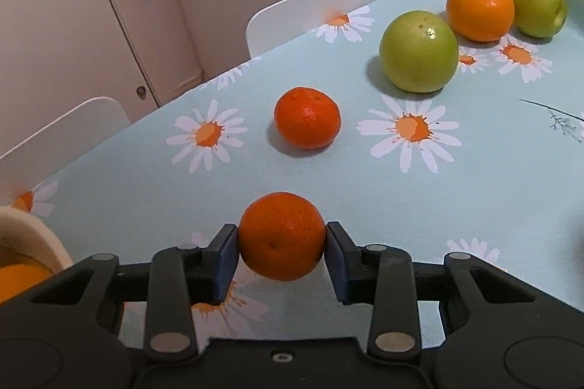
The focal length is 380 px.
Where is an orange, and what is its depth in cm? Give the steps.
Pixel: (282, 232)
Edge pixels: (281, 192), (281, 280)
Size in the image = 280 − 192 = 88 px
Actual size ≈ 3.5 cm
Distance = focal length × actual size / size in the image = 380 × 3.5 / 88 = 15.1 cm
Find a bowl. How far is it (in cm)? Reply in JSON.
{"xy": [18, 230], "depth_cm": 18.3}
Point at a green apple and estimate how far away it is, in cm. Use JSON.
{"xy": [418, 45], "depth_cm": 22.0}
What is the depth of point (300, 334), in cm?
16.4
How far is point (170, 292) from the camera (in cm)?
7.9
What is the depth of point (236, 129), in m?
0.249
